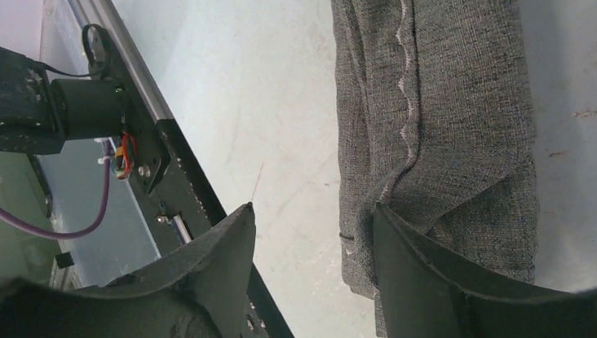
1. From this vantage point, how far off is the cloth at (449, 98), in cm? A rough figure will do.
Around 14 cm
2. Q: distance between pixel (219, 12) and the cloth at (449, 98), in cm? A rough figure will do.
Around 20 cm
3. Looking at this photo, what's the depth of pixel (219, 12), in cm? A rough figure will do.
Around 27 cm
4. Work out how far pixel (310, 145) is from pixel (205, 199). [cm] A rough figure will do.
Around 15 cm
